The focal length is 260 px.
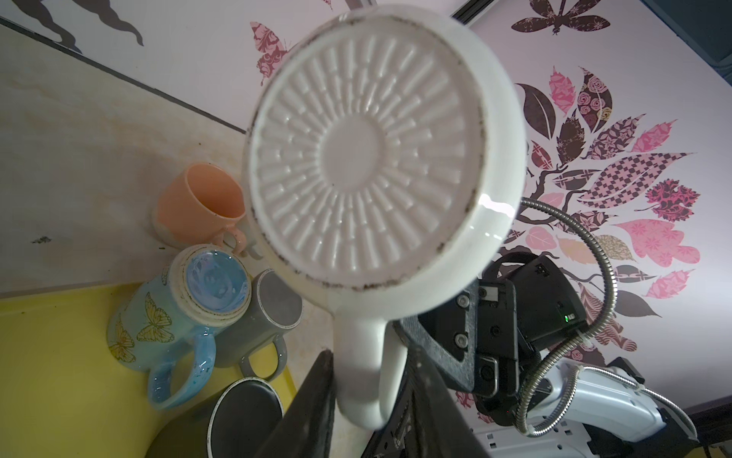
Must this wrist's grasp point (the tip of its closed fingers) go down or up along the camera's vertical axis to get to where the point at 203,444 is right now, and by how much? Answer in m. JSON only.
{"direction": "down", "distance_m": 0.118}

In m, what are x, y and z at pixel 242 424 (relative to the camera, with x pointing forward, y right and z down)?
(0.231, -0.116, 0.174)

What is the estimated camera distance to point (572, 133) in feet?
2.06

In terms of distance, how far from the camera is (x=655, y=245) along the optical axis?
1.826 feet

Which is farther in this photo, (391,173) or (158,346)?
(158,346)

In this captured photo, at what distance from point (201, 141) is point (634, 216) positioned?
94.7 centimetres

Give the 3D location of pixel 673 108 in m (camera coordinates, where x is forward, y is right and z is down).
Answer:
(0.558, 0.665, -0.225)

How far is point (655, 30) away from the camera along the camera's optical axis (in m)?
0.58

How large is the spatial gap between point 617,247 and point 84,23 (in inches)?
42.46

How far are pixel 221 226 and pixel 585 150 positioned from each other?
788 mm

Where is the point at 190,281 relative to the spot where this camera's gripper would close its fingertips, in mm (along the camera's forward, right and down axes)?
(141, -165, 3)

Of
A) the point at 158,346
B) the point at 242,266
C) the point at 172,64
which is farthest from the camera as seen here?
the point at 172,64

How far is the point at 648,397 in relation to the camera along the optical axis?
0.30m

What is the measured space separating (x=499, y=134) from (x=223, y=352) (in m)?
0.37

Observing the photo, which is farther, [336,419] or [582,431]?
[336,419]

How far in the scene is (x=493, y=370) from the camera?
151mm

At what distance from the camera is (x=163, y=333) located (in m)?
0.23

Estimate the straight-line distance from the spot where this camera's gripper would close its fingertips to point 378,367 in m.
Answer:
0.02

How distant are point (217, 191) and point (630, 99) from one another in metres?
0.89

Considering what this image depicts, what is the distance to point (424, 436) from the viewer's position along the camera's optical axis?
0.229ft

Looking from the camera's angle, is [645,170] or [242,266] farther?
[645,170]

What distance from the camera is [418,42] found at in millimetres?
69

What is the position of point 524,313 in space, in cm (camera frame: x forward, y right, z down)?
(21.3, 12.9, 7.4)

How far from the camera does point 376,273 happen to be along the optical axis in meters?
0.07

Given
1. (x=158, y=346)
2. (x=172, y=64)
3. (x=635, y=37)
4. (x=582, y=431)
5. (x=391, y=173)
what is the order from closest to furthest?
(x=391, y=173) → (x=158, y=346) → (x=582, y=431) → (x=172, y=64) → (x=635, y=37)

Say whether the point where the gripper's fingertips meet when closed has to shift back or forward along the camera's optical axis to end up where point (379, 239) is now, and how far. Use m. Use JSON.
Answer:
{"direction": "back", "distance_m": 0.024}

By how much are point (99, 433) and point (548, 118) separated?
2.984 ft
